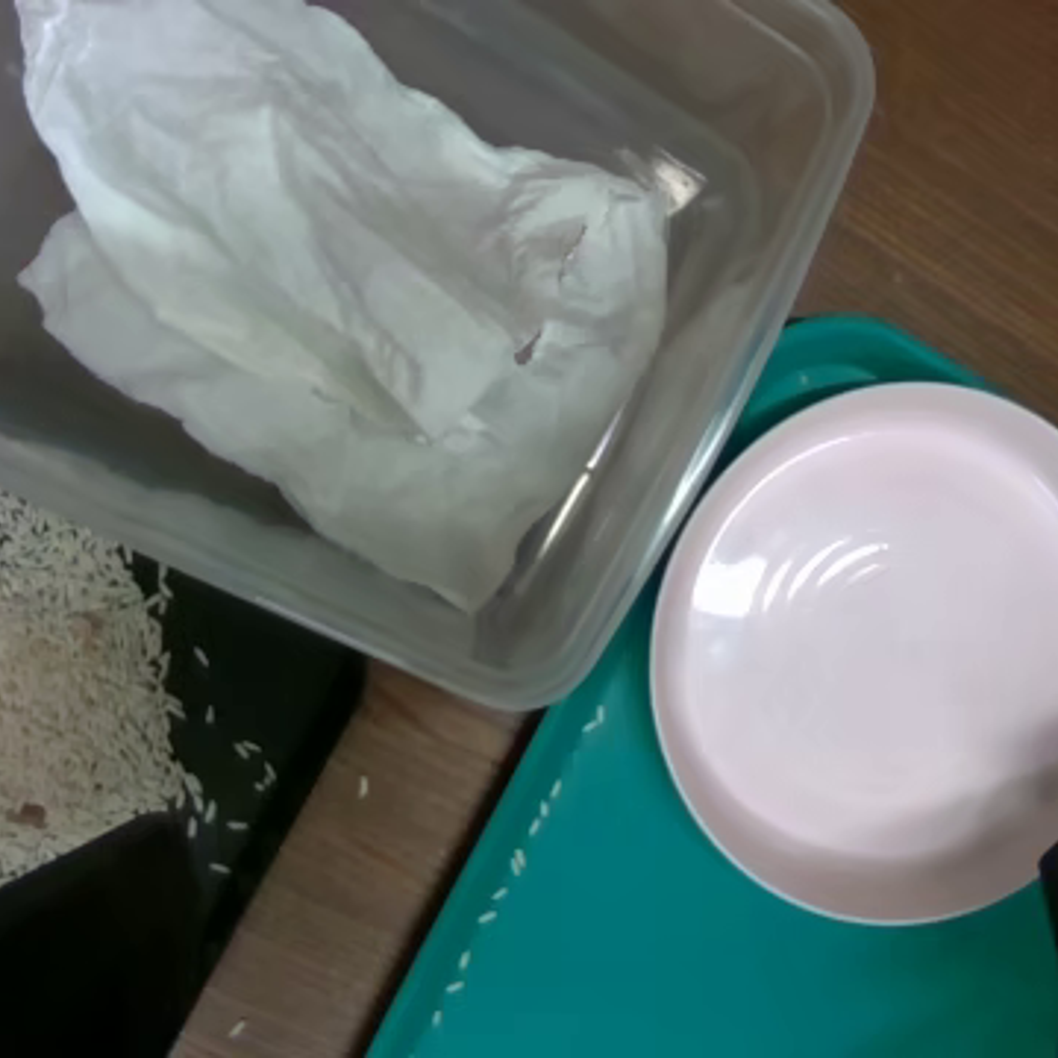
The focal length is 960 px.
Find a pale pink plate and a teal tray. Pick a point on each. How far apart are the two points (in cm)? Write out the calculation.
Pale pink plate: pixel (906, 656), depth ≈ 34.7 cm
Teal tray: pixel (612, 950), depth ≈ 33.4 cm
Difference across the image ≈ 14.7 cm
Depth difference = 34.7 - 33.4 = 1.3 cm
Straight-line distance = sqrt(difference across the image^2 + depth difference^2) = sqrt(14.7^2 + 1.3^2) = 14.8 cm
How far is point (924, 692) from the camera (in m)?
0.35
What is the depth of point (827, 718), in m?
0.34
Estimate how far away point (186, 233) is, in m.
0.26
